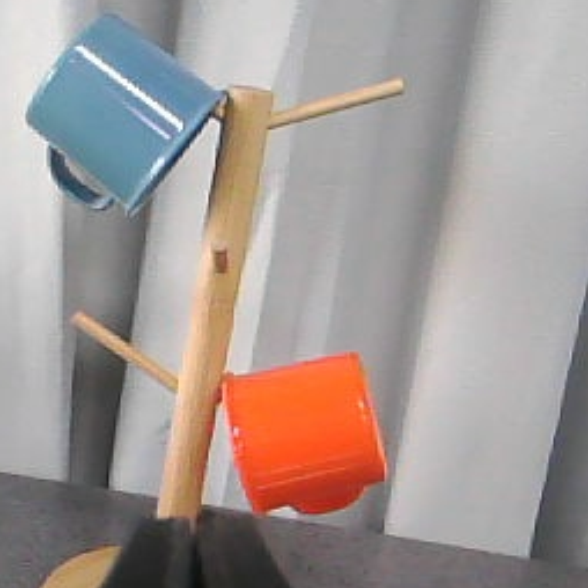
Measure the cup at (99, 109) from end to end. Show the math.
True size: about 6.8 cm
Edge pixels: (50, 73), (171, 162)
Apparent size = sqrt((171 - 50)^2 + (162 - 73)^2) = 150 px
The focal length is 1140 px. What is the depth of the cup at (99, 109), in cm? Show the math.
Depth = focal length * true size / apparent size = 1140 * 6.8 / 150 = 51.7 cm
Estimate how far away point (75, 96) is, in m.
0.505
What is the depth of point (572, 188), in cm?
65.1
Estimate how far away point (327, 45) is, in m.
0.663
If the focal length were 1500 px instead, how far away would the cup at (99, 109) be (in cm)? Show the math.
Depth = focal length * true size / apparent size = 1500 * 6.8 / 150 = 68.0 cm
